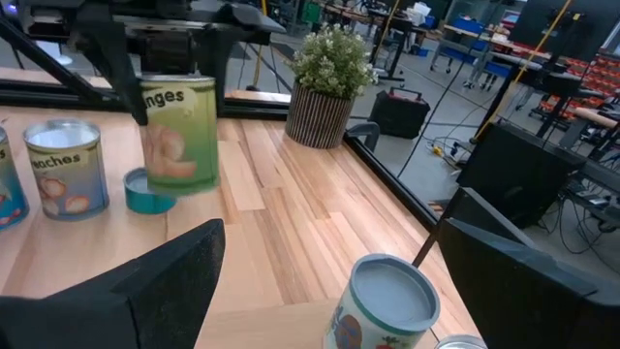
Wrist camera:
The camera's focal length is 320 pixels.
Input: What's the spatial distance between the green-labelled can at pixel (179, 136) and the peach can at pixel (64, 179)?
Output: Close to 19.0 cm.
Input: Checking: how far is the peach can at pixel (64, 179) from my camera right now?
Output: Depth: 34.6 cm.
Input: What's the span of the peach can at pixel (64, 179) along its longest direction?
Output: around 11.6 cm
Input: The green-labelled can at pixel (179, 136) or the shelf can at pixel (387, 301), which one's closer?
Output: Going with the shelf can.
